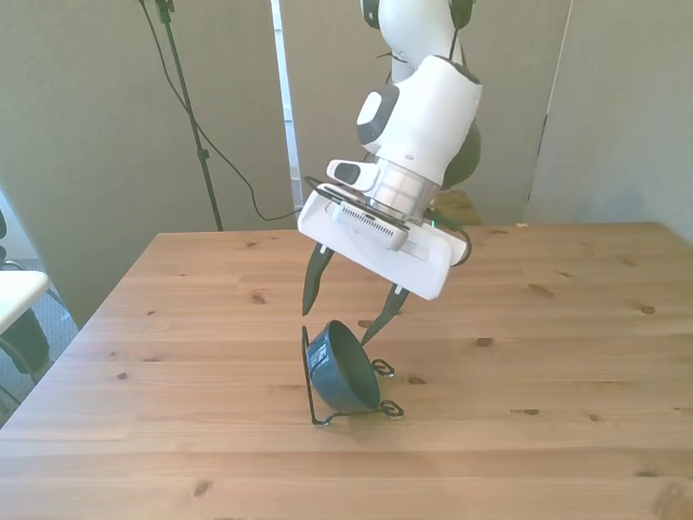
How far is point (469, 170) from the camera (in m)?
0.584
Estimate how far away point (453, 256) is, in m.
0.488
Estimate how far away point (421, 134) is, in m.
0.465
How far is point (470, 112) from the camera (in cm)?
47.2
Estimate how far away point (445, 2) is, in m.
0.642
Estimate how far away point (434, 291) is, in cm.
49.5
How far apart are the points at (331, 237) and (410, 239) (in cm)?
9.8
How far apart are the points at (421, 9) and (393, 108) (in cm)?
22.4
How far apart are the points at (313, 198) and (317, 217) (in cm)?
2.3
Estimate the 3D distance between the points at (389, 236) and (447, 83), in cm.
17.8
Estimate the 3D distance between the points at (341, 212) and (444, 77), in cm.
19.0
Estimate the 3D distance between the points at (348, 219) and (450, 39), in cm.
34.0
